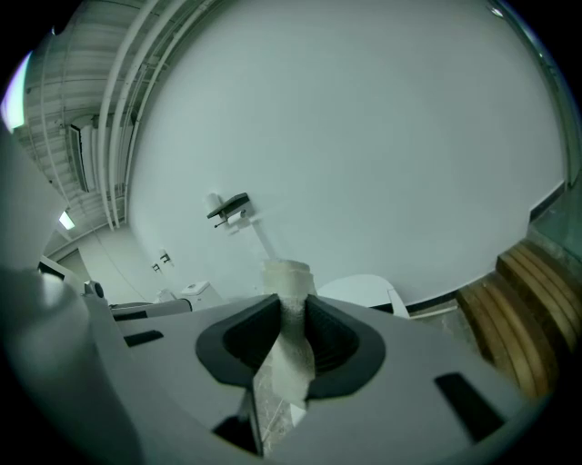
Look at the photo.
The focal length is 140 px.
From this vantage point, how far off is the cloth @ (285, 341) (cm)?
Its depth is about 10 cm.
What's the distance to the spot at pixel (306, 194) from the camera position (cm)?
That's 61 cm.
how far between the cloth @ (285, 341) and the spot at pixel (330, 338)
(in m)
Close to 0.05 m.
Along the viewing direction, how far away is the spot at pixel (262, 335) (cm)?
The depth is 8 cm.
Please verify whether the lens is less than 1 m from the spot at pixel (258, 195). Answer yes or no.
yes
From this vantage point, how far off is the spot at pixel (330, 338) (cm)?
The depth is 7 cm.
